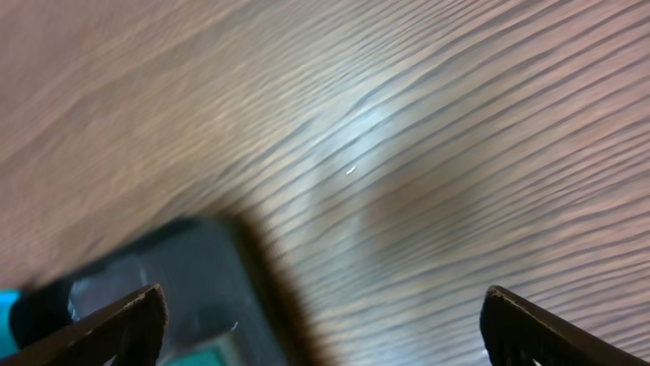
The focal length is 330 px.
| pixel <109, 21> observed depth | 23.9 cm |
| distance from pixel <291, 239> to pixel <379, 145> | 8.7 cm |
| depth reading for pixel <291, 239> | 22.9 cm |
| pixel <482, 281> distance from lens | 20.7 cm |
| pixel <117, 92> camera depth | 24.4 cm |
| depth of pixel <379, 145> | 21.2 cm |
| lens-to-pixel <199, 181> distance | 23.8 cm |
